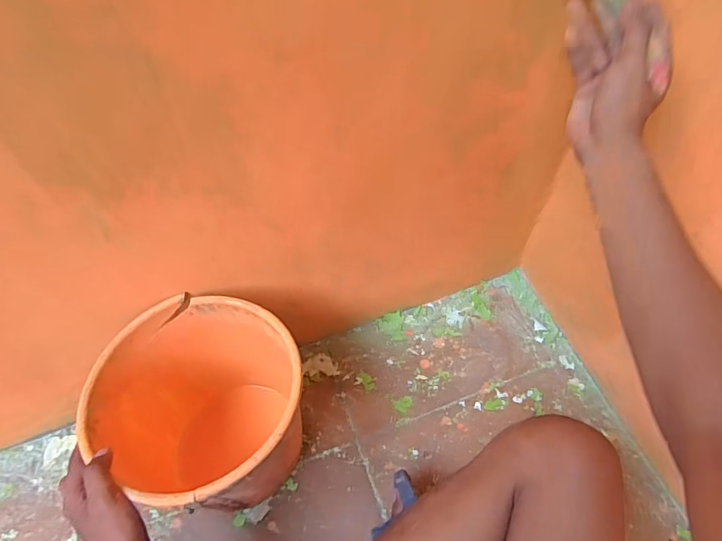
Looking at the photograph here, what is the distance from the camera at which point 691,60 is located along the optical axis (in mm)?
455

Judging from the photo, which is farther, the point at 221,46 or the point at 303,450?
the point at 303,450

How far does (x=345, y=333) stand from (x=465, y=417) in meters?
0.256

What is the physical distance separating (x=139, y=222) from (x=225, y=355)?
0.311 m

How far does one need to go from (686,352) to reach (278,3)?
0.407m

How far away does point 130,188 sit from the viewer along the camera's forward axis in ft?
1.546

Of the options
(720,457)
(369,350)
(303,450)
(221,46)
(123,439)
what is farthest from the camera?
(369,350)

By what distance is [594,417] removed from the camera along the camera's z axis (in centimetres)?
72.9

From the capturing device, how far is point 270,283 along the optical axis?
2.181 feet

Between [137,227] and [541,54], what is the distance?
478 millimetres

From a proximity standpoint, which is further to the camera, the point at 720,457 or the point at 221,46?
the point at 221,46

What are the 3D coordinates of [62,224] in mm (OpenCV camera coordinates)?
(-291, -45, 480)

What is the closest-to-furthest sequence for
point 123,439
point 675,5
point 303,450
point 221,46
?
point 221,46 < point 675,5 < point 123,439 < point 303,450

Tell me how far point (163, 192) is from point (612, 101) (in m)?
0.427

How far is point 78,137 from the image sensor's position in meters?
0.411

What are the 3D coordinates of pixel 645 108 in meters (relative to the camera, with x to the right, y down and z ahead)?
(0.248, -0.141, 0.388)

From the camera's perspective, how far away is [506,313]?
0.847 meters

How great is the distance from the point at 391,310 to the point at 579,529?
479 millimetres

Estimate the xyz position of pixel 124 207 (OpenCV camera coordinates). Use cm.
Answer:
(-23.5, -6.3, 48.5)

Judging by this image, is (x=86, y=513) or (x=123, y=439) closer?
(x=86, y=513)

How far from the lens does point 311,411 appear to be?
0.762 m

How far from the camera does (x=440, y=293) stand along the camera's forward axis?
0.882 metres

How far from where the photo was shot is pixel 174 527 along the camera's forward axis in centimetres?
67.5
